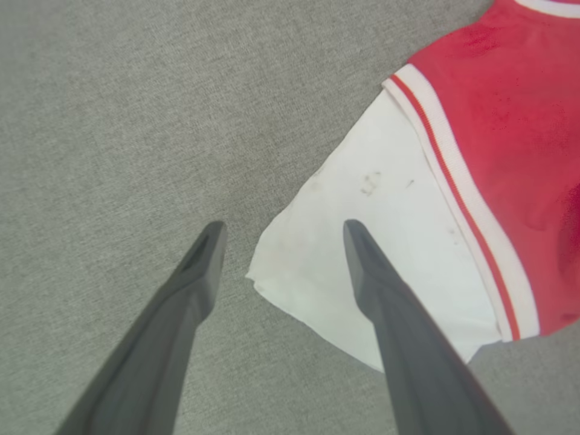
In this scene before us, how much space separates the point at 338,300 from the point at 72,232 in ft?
0.490

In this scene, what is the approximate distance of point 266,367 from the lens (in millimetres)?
158

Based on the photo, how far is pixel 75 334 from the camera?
159mm

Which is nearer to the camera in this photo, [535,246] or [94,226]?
[535,246]

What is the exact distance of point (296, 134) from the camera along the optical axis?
0.523ft

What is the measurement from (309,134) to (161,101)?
85mm

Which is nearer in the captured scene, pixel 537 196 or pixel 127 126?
pixel 537 196

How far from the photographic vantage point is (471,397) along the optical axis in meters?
0.052

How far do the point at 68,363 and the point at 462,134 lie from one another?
0.244 meters

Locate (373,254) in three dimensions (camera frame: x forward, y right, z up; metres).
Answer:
(0.088, 0.025, -0.011)

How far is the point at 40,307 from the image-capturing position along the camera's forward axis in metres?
0.160

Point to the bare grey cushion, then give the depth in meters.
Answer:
(63, 121), 0.165 meters

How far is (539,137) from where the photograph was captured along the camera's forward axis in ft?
0.465

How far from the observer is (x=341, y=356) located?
0.158 metres

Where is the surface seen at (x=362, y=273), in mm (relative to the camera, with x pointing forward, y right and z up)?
(84, 20, -16)

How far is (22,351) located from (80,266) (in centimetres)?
5.9

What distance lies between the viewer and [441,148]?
0.152 metres
